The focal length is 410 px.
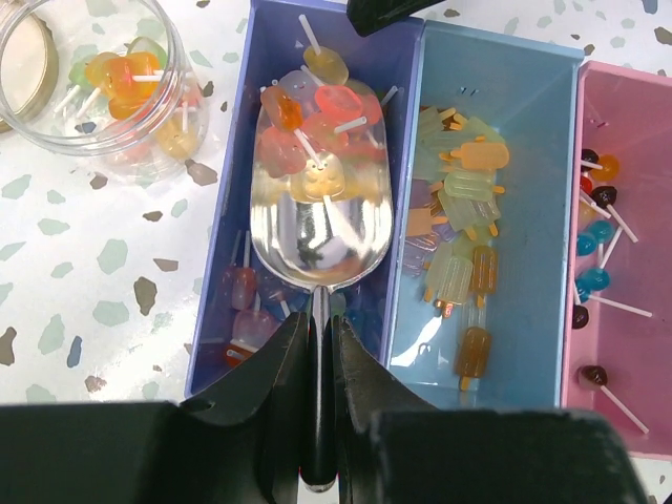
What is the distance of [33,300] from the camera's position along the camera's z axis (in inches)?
8.46

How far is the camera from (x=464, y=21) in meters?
0.261

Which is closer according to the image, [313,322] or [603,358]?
[313,322]

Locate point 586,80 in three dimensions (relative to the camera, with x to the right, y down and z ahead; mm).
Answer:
(113, -81, 188)

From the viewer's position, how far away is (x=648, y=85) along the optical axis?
187 millimetres

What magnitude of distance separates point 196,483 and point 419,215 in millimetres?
200

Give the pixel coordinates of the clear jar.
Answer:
[105, 84]

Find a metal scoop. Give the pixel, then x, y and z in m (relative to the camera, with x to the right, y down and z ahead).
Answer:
(320, 226), at (-0.009, -0.012, 0.169)

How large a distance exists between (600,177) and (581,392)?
128 mm

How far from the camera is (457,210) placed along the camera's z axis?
23.2 centimetres

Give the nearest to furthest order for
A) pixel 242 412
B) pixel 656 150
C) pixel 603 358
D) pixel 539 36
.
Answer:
pixel 242 412, pixel 656 150, pixel 603 358, pixel 539 36

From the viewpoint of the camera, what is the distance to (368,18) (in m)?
0.164

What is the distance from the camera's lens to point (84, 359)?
8.45 inches

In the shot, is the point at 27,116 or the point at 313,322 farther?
the point at 27,116

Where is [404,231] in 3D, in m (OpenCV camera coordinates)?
(0.025, -0.010, 0.167)

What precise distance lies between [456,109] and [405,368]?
0.149m

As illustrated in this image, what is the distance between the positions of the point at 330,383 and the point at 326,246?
0.063 metres

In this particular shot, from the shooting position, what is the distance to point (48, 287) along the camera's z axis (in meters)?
0.217

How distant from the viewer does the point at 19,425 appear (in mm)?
32
